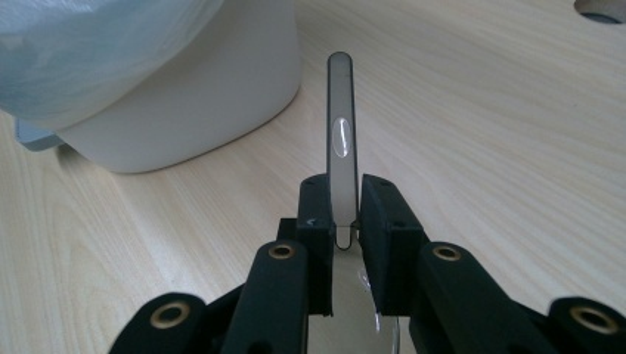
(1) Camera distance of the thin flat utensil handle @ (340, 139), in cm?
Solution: 11.2 cm
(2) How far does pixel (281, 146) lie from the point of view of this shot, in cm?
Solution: 23.1 cm
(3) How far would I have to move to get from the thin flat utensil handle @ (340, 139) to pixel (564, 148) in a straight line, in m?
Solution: 0.181 m
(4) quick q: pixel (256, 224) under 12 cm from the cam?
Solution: No
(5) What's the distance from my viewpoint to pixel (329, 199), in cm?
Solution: 8.9 cm
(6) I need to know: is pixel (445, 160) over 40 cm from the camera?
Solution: No
